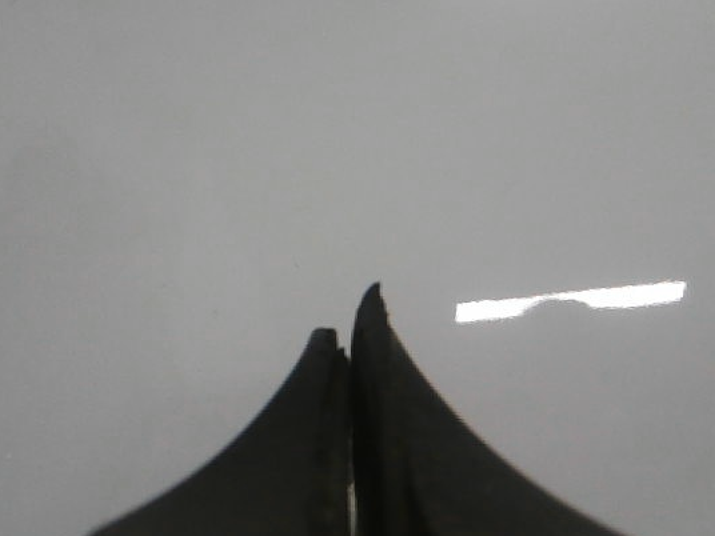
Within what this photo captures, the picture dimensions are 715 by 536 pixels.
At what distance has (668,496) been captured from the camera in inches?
14.36

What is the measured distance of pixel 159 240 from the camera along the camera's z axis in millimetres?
409

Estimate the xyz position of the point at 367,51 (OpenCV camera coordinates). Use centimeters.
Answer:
(0.6, -14.0, 41.5)

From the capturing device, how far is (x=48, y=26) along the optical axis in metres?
0.434

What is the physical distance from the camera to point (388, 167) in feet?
1.330

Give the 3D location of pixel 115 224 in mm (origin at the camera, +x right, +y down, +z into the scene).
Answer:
(-153, -28, 413)

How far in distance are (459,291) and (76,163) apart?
25.7cm

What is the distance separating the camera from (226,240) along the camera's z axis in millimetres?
406

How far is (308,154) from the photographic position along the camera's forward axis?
0.411 metres

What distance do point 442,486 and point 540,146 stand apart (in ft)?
1.172

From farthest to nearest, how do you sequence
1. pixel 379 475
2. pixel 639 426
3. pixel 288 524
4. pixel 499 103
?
pixel 499 103 → pixel 639 426 → pixel 379 475 → pixel 288 524

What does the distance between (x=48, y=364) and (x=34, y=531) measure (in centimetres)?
9.4

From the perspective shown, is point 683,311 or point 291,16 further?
point 291,16

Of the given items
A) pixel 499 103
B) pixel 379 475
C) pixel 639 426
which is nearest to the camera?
pixel 379 475

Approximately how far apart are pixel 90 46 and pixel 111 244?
0.137 meters

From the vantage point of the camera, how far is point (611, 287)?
0.383 m

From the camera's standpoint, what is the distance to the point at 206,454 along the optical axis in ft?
1.272

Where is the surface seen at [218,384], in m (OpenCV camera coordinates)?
(-0.082, 0.069, 0.393)

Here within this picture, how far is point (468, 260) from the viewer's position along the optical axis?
1.288ft

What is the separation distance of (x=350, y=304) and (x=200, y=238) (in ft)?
0.337

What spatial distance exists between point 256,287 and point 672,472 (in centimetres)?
25.5

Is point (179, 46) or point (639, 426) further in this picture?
point (179, 46)

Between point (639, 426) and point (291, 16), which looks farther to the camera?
point (291, 16)
